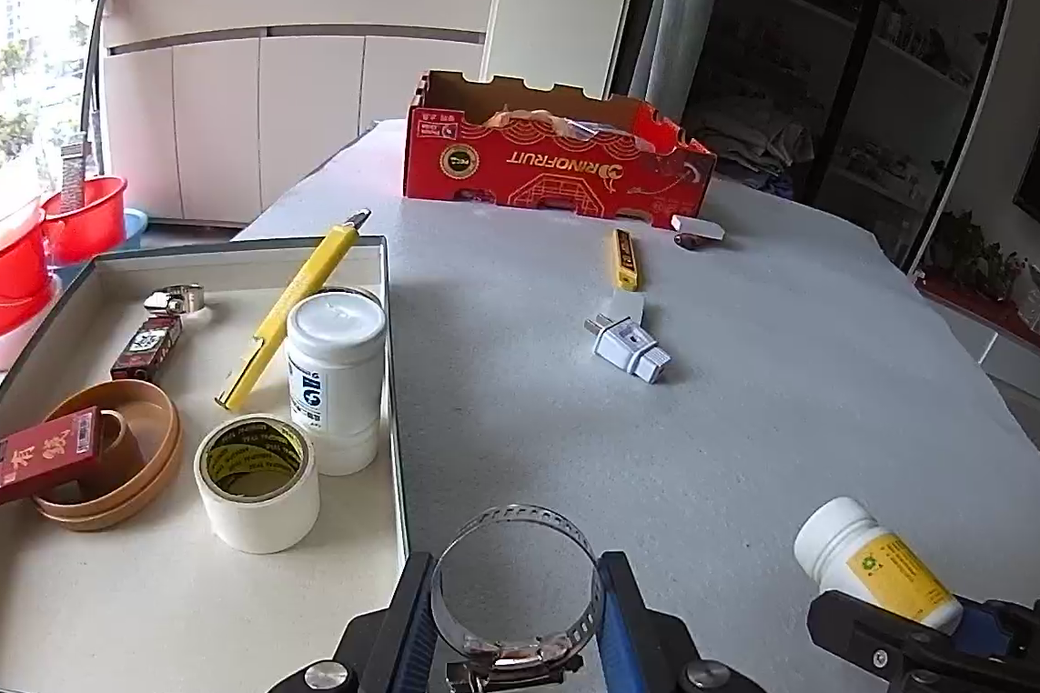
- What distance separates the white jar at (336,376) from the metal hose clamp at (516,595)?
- About 107 millimeters.
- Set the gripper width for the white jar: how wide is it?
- About 37 millimeters.
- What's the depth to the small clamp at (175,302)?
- About 276 millimeters.
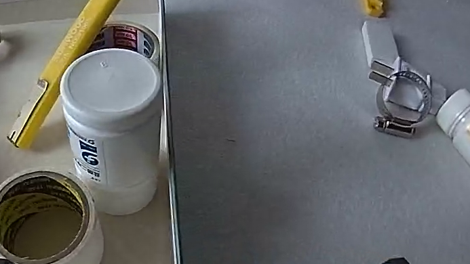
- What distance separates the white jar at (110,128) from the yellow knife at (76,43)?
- About 85 millimeters.
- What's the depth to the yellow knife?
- About 206 millimeters.
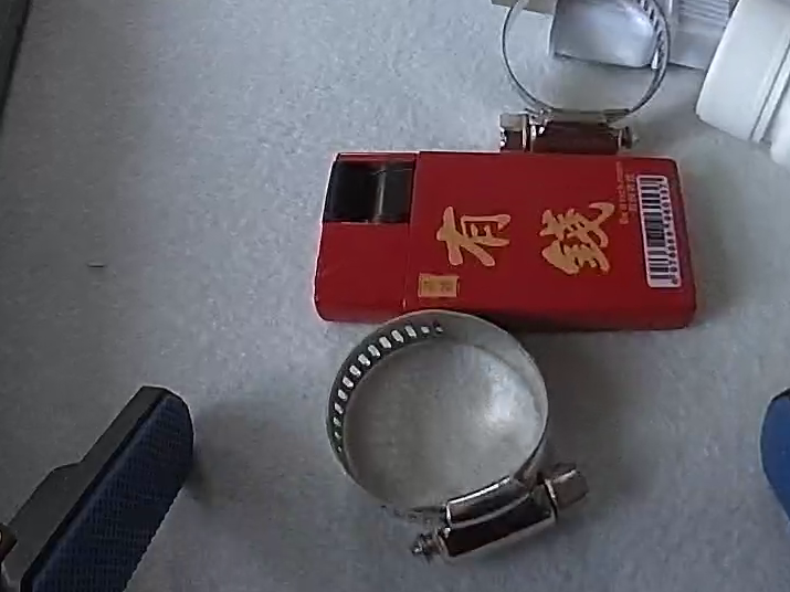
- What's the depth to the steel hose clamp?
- About 113 millimeters.
